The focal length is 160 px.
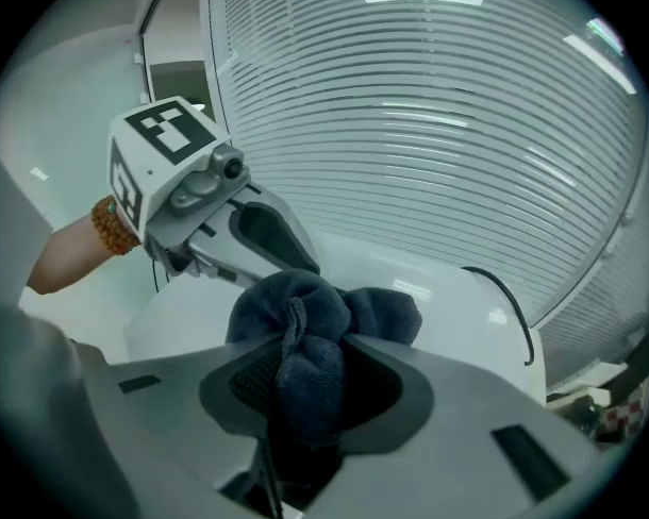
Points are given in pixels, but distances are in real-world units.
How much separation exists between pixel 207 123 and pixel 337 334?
0.180m

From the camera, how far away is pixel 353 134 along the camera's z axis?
0.288m

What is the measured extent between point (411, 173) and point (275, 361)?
0.381 metres

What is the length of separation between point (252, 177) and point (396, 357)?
588mm

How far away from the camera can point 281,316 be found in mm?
99

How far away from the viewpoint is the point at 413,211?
338 millimetres

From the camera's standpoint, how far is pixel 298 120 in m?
0.306

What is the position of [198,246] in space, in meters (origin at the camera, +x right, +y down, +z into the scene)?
(-0.082, -0.008, 0.088)

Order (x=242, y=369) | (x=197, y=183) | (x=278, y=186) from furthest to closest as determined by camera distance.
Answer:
1. (x=278, y=186)
2. (x=197, y=183)
3. (x=242, y=369)

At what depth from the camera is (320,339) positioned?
0.309 feet

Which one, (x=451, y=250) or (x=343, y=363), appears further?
(x=451, y=250)

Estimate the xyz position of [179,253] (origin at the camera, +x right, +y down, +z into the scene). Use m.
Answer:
(-0.099, -0.003, 0.087)

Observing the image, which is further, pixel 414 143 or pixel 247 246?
pixel 414 143

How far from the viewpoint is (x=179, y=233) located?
0.263 ft

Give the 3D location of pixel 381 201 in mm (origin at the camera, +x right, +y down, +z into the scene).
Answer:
(136, -138, 359)

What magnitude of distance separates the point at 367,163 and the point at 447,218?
21.9 centimetres

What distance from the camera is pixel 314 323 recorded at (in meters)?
0.098

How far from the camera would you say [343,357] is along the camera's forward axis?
9.3 centimetres

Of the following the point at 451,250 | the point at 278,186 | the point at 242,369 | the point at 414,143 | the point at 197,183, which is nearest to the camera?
the point at 242,369

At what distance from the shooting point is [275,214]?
0.466ft

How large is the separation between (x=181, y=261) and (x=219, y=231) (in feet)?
0.178

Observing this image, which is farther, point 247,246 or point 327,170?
point 327,170

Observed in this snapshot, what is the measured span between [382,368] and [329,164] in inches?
15.89
